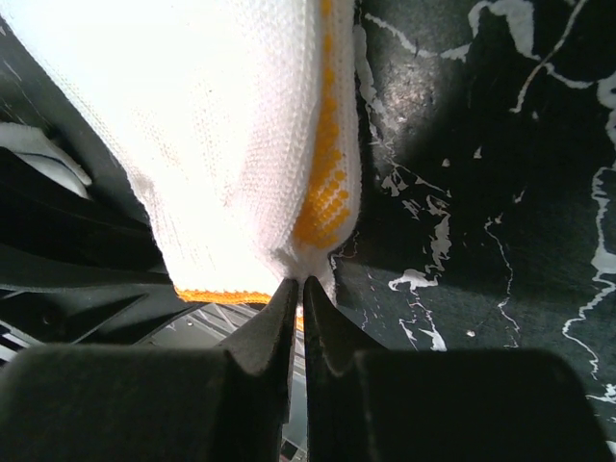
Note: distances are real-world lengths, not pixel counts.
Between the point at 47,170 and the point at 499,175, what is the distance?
28.4 centimetres

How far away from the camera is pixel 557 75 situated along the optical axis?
0.216 ft

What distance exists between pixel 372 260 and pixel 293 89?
7.4 cm

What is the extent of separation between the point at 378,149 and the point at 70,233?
0.553 ft

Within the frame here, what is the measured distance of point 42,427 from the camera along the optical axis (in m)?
0.03

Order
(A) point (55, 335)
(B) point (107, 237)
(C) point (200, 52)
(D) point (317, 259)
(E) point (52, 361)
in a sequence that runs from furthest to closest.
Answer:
(B) point (107, 237), (A) point (55, 335), (D) point (317, 259), (C) point (200, 52), (E) point (52, 361)

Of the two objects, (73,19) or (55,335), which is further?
(55,335)

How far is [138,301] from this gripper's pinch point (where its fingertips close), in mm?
90

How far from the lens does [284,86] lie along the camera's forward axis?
85mm

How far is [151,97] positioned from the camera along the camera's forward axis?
11.9 centimetres

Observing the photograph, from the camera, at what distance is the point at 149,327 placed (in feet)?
0.66

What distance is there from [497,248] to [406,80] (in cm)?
5.2

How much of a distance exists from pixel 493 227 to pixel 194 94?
90 mm

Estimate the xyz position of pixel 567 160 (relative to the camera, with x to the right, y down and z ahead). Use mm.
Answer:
(52, -15, 75)

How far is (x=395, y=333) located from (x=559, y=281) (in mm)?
84

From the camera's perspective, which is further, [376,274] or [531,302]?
[376,274]

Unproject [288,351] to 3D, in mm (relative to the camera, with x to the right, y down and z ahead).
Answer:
(-4, 23, 76)

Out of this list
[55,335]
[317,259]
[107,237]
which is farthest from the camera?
[107,237]

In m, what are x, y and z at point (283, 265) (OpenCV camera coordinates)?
(-0.009, 0.010, 0.130)

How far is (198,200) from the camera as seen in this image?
0.459 feet

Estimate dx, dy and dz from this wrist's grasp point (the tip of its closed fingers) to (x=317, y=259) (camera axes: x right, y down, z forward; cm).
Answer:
(0.6, -1.1, -1.1)

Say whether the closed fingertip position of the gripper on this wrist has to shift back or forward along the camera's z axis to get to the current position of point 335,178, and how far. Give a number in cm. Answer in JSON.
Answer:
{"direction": "back", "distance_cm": 4.6}

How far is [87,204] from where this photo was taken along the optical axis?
0.651 ft

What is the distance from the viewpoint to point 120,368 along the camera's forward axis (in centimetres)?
3.2

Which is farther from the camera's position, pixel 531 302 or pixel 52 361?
pixel 531 302

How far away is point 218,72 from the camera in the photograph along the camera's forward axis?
98 mm

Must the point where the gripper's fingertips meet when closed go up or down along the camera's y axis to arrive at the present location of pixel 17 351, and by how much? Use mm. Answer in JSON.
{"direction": "down", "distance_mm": 36}
